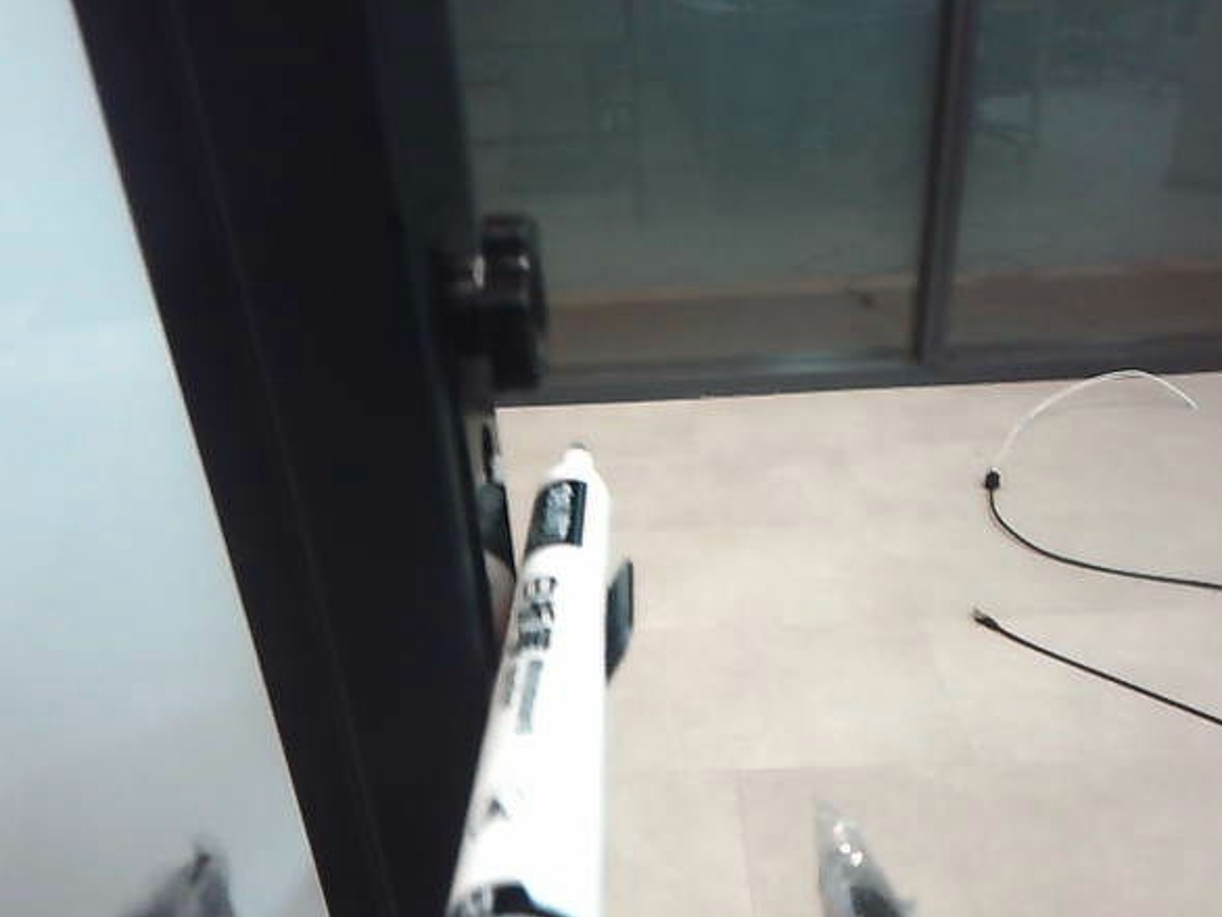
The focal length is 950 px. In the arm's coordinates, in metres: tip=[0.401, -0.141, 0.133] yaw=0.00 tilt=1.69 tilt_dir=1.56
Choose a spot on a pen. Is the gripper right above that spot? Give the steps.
Pen: pixel (552, 711)
Going straight down, the gripper lands at: (522, 865)
Offset right in the picture ≈ 0.001 m
Offset up in the picture ≈ 0.023 m
Picture right, in the arm's axes = (cos(yaw), sin(yaw)) = (cos(0.00), sin(0.00)) = (1.000, 0.000)
Picture up, in the arm's axes = (-sin(yaw), cos(yaw)) = (0.000, 1.000)
Move = offset right * picture right + offset up * picture up = 0.001 * (1.000, 0.000) + 0.023 * (0.000, 1.000) = (0.001, 0.023) m
New position = tip + move = (0.401, -0.141) + (0.001, 0.023) = (0.402, -0.118) m
Distance to move = sqrt(0.001^2 + 0.023^2) = 0.023 m
Lined up (within 0.02 m)? 0.023 >= 0.02, so no
